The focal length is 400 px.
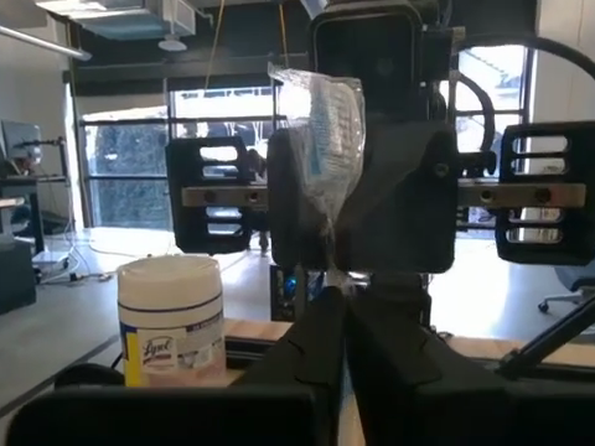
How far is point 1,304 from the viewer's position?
2999 mm

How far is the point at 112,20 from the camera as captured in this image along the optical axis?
4391mm

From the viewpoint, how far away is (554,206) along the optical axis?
15.1 cm

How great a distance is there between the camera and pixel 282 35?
14.725 feet

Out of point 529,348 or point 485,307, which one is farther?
point 485,307

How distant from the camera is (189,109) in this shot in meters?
4.895

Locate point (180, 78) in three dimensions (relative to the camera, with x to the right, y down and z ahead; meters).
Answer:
(-1.406, -1.736, 4.865)

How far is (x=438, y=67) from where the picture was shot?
175 mm

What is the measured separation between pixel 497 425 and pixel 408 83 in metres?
0.164

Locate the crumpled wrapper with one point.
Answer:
(324, 124)

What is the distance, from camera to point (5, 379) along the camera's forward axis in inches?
84.36

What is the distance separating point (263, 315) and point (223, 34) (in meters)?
3.467

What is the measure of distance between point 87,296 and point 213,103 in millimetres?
2610

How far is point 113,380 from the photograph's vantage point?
537mm

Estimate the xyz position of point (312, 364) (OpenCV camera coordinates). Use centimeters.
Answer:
(0.2, 2.3, 6.3)

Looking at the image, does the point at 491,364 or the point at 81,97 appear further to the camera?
the point at 81,97

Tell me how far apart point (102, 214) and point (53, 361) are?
126.88 inches

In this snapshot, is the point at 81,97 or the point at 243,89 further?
the point at 81,97
